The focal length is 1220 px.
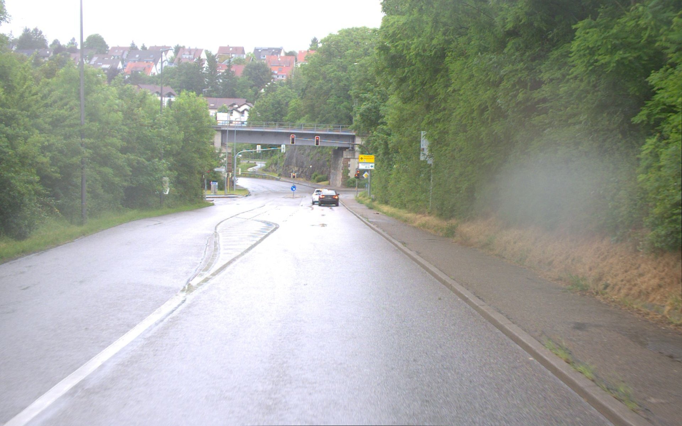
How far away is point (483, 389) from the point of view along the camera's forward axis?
940cm

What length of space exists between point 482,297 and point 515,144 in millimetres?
19779

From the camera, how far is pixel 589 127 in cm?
2339

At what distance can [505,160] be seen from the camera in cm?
3500

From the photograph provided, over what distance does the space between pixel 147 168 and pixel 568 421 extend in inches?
2498

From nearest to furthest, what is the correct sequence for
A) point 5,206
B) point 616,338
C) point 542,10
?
1. point 616,338
2. point 542,10
3. point 5,206

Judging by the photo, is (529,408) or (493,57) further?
(493,57)

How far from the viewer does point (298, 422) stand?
785cm

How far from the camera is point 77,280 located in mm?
19671

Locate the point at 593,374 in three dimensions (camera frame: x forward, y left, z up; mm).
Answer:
(9369, -1956, -1271)

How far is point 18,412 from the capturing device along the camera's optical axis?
8101 millimetres

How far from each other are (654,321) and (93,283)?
27.3ft

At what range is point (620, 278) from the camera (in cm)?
1833

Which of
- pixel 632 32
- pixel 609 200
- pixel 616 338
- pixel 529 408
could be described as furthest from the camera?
pixel 632 32

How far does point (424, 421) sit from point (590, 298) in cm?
989

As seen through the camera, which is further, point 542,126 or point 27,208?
point 27,208

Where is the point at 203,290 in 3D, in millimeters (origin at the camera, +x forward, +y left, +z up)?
(17348, 1927, -1165)

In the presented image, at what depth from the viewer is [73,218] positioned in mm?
43937

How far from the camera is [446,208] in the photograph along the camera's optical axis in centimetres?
5063

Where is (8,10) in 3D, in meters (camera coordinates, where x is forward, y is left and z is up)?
(26.02, 7.06, 4.21)

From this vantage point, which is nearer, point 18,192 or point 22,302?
point 22,302

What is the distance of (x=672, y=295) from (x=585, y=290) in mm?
3078

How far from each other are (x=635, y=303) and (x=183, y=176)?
2564 inches
